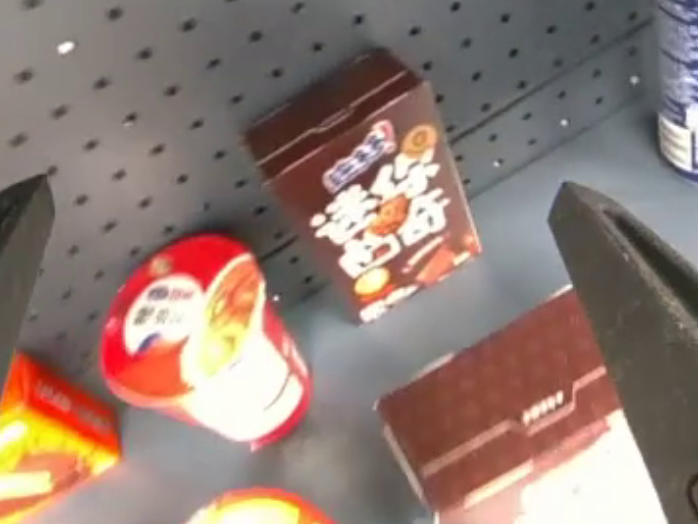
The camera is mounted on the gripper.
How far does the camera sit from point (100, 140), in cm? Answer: 31.4
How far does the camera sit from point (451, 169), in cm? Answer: 36.4
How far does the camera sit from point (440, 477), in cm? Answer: 20.4
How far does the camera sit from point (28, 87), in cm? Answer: 27.8
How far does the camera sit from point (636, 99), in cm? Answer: 45.6
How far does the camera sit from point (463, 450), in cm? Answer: 20.7
